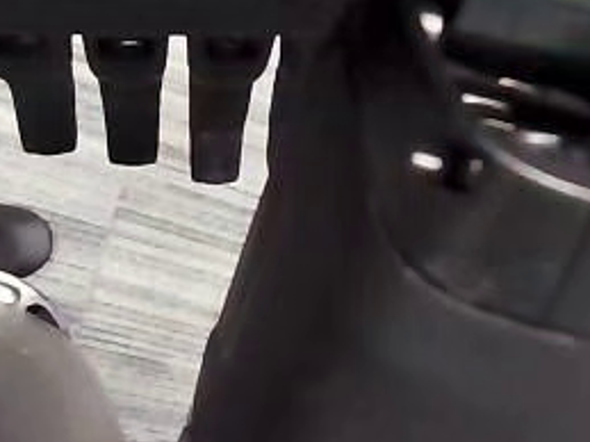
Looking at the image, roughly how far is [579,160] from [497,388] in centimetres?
2.0

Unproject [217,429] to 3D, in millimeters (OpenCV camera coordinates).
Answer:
(-9, 23, 78)

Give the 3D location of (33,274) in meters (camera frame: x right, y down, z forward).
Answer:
(-0.234, 0.048, 0.595)

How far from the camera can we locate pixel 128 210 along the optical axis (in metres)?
0.64

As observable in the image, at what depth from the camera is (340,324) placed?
6.2 cm

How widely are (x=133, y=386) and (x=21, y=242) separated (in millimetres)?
189

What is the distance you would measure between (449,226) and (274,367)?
0.03 meters

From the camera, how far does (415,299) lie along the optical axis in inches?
2.28

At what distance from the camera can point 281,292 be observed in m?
0.07

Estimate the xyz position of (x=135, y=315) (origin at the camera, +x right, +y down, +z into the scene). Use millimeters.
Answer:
(-152, 89, 646)

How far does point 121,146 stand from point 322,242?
0.11 m

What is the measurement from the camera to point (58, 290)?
0.61 meters

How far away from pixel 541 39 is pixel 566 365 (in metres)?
0.03

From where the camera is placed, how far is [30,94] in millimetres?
139

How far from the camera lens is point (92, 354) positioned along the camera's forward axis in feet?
2.06

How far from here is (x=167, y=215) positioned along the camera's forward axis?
2.147ft

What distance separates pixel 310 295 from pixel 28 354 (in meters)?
0.07

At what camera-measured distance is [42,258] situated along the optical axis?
56.3 centimetres
